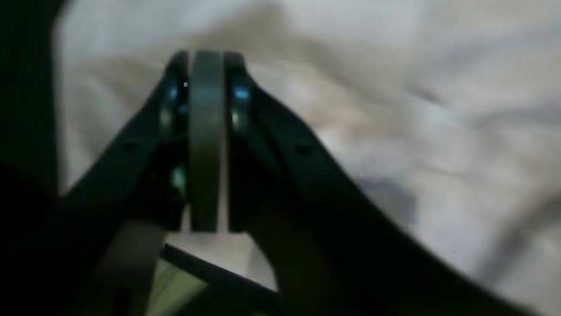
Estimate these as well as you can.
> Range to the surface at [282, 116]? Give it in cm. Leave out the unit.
10
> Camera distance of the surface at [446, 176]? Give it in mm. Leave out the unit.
210
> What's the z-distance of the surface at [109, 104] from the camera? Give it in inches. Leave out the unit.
10
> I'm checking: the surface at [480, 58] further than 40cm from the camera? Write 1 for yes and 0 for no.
0
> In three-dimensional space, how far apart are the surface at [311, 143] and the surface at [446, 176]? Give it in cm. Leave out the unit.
14
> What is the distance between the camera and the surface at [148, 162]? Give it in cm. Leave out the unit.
8
